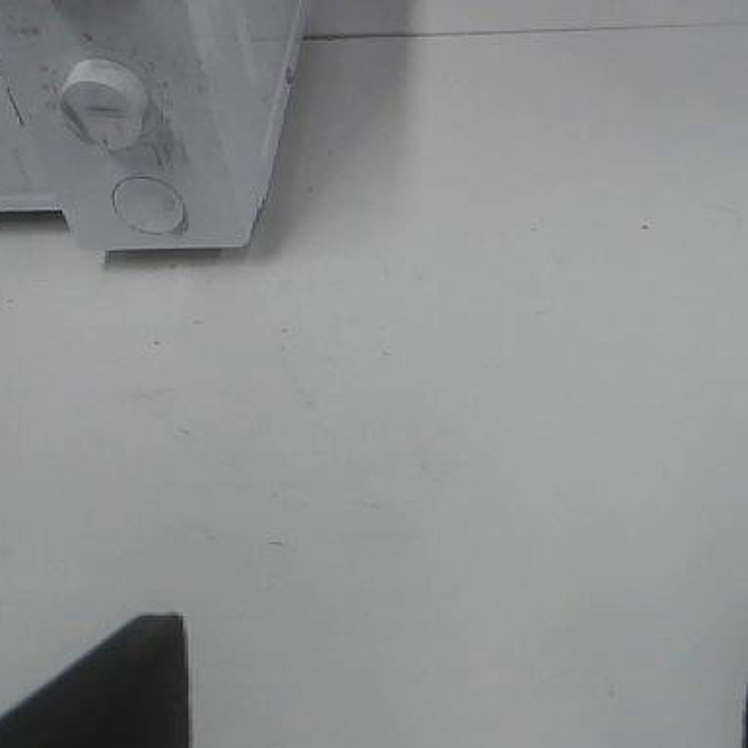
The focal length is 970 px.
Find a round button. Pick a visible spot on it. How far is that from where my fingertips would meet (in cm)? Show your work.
Where the fingertips would meet: pixel (469, 680), depth: about 12.0 cm
Round button: pixel (146, 204), depth: about 49.9 cm
Ahead = object depth - fingertip depth = 49.9 - 12.0 = 37.9 cm
Right of the fingertips: about -16.5 cm
Down from the fingertips: about -14.6 cm
Distance = sqrt(ahead^2 + right^2 + down^2) = sqrt(37.9^2 + (-16.5)^2 + (-14.6)^2) = 43.8 cm
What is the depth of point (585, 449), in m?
0.45
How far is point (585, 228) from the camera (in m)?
0.55
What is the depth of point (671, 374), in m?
0.48
